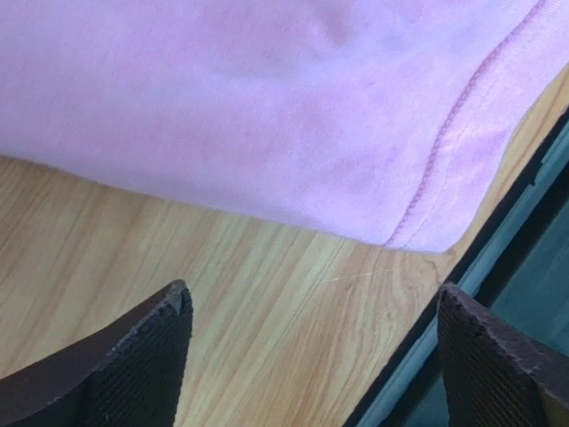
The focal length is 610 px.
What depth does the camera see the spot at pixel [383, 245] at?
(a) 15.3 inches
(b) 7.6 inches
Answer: b
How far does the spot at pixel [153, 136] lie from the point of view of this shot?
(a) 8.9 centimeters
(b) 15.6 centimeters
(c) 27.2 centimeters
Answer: b
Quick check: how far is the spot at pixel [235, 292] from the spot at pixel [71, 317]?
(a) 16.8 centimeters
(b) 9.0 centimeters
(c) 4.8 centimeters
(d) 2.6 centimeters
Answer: c
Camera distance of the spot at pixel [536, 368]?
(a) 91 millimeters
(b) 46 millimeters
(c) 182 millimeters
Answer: a
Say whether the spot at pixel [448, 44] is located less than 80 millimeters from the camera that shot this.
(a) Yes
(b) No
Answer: b
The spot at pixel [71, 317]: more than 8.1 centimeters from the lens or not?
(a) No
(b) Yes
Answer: b
